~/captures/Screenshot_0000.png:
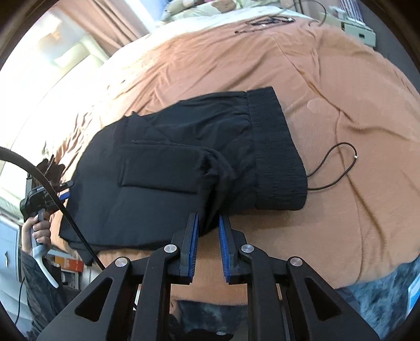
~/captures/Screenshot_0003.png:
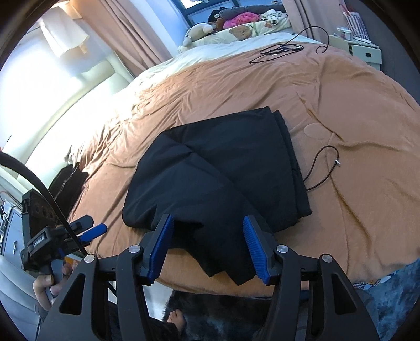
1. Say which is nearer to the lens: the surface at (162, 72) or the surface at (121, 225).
surface at (121, 225)
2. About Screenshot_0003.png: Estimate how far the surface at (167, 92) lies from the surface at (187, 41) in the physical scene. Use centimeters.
90.5
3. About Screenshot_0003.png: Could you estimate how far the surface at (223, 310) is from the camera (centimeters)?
45.7
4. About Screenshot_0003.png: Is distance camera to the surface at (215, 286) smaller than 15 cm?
no
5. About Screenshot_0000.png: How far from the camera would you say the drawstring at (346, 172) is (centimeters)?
15.0
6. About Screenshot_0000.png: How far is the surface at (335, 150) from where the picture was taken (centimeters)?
16.7
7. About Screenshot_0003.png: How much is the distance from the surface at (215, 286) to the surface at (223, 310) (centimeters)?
41.9
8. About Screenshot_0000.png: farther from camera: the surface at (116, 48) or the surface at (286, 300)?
surface at (116, 48)
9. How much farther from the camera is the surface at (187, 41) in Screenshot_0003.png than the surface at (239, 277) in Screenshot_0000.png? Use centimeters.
112.0
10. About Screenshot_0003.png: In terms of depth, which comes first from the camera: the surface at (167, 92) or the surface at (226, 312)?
surface at (226, 312)
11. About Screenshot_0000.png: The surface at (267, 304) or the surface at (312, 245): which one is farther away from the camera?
surface at (312, 245)
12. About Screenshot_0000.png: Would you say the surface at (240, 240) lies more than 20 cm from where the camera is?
no
